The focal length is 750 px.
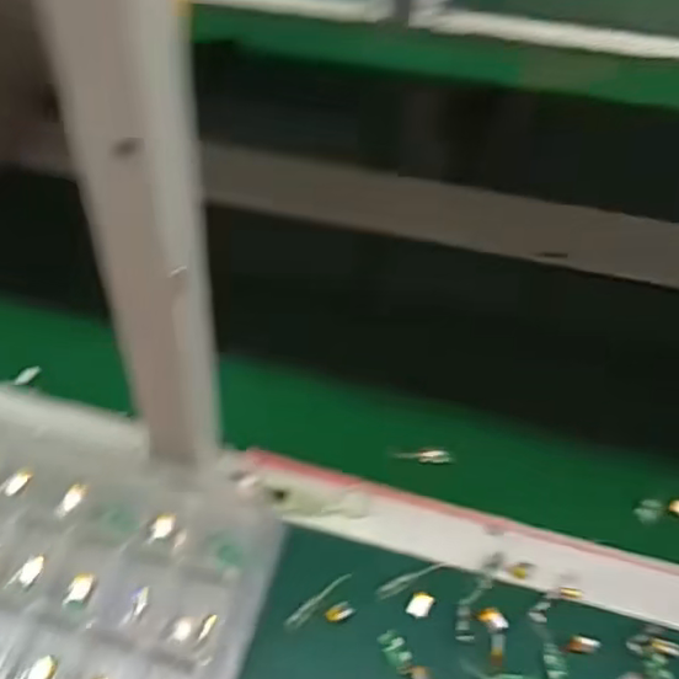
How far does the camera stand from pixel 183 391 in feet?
1.490

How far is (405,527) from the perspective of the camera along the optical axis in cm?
53.1

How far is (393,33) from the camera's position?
102.5 cm

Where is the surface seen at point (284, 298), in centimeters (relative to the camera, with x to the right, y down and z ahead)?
(-7.8, -4.9, 102.5)

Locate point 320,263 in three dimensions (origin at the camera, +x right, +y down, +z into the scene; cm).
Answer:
(-3.0, -9.3, 102.4)

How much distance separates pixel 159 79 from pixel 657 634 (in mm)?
431

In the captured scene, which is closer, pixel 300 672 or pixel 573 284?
pixel 300 672

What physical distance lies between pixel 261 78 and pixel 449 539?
2.193 feet

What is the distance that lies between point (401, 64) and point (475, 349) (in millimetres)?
367

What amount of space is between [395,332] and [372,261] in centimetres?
9.8

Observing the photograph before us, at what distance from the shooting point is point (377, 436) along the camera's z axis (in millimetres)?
995

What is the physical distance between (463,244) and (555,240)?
0.108 metres

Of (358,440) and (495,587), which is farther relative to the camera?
(358,440)

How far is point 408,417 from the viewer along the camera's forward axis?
99.5cm

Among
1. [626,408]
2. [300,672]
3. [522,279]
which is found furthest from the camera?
[522,279]

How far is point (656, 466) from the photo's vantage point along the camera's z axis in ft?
2.756

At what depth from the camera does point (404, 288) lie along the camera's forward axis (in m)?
1.019

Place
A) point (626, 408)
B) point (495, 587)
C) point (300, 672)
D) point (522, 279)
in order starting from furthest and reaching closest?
point (522, 279), point (626, 408), point (495, 587), point (300, 672)

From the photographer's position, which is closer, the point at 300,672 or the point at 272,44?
the point at 300,672

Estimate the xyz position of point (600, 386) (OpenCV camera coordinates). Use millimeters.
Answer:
(291, 61, 894)

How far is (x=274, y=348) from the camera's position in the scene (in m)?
1.026

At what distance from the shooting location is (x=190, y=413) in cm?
47.0

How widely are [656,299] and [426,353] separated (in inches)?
10.63
